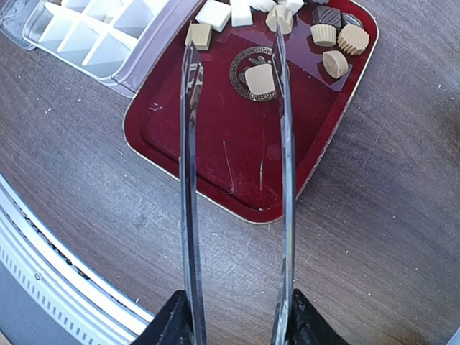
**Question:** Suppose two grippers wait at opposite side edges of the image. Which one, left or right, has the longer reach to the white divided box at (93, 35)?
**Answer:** right

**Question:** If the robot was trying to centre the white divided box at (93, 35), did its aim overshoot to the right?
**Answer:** yes

